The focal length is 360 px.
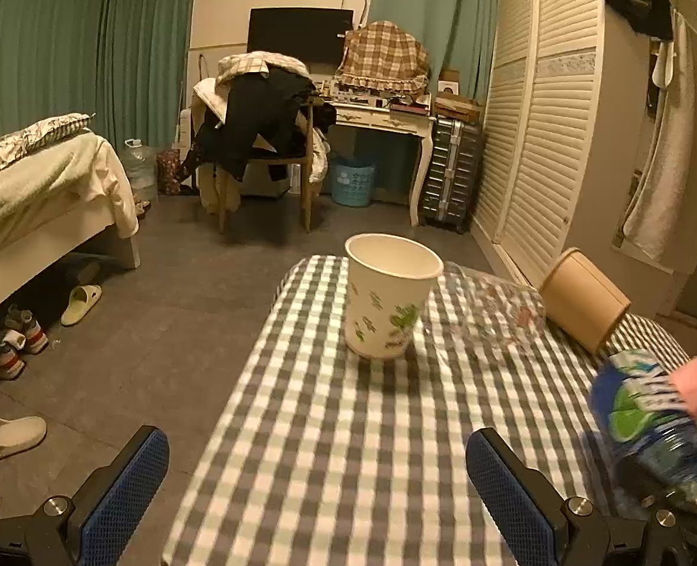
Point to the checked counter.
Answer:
(360,483)

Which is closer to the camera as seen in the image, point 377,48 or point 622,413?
point 622,413

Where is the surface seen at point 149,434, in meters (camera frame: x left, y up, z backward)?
(0.057, -0.042, -0.085)

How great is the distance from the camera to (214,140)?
1.432m

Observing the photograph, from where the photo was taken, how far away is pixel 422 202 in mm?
2225

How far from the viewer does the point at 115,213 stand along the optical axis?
3.775 ft

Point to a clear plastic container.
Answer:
(498, 310)

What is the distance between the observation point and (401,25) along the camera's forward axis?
6.653ft

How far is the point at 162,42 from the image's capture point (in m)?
2.238

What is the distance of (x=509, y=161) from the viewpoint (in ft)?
5.766

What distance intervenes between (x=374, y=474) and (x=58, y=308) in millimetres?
1403

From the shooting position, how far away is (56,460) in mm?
553

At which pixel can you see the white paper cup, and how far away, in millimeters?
(389, 295), 242 millimeters

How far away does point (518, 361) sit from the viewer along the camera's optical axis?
0.977 feet

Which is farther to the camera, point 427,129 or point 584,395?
point 427,129

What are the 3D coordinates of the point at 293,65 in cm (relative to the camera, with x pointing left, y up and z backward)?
(22.3, 98.6, -140.3)

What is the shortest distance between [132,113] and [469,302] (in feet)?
11.099

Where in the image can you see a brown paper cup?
(586, 301)

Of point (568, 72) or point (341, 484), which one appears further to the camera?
point (568, 72)

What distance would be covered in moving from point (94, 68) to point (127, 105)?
546 mm

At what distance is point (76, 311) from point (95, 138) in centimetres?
62.2
